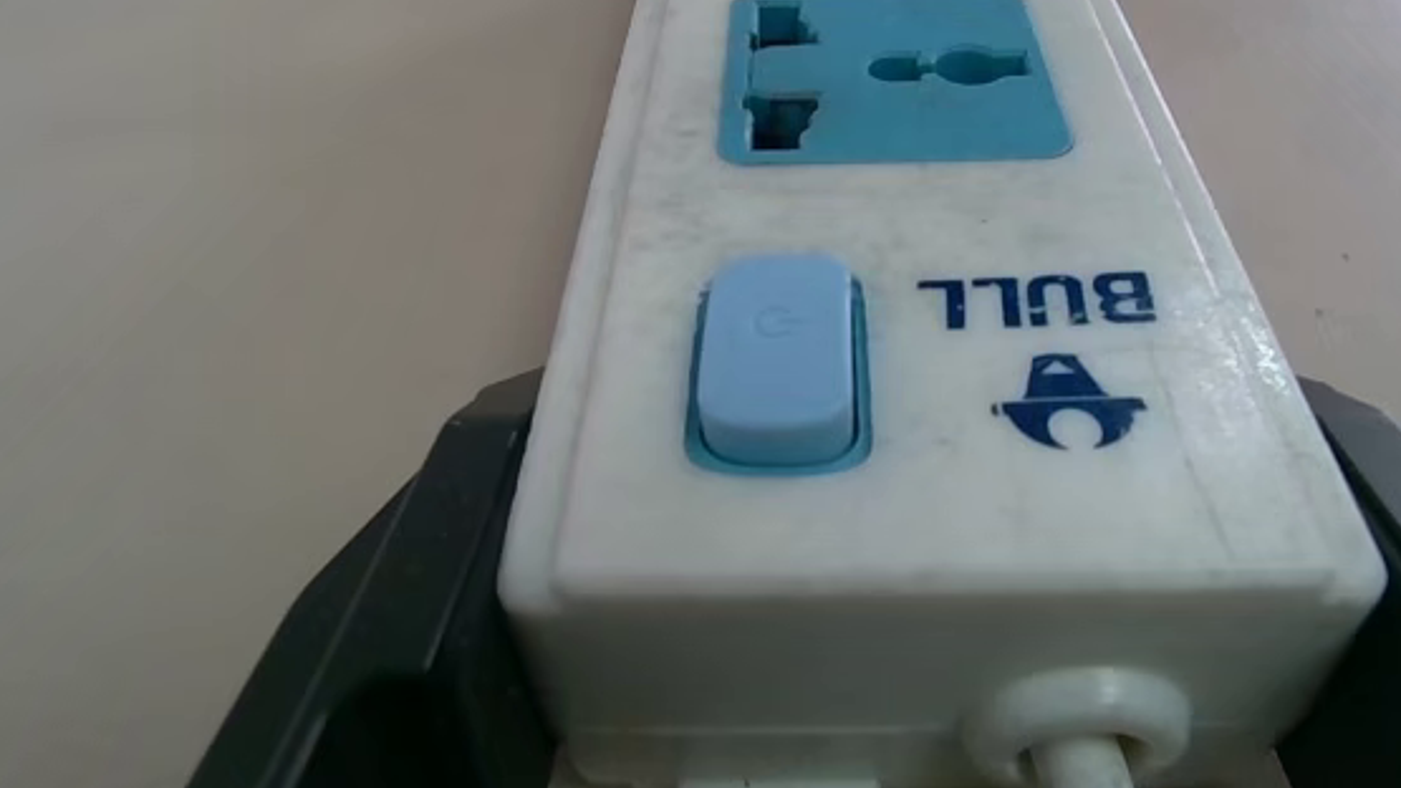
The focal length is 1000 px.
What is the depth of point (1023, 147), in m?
0.092
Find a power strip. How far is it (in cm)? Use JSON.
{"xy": [927, 476], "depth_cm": 6.7}
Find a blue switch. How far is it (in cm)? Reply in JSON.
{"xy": [776, 375], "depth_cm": 7.0}
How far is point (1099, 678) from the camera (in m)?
0.067
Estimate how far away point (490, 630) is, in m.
0.063
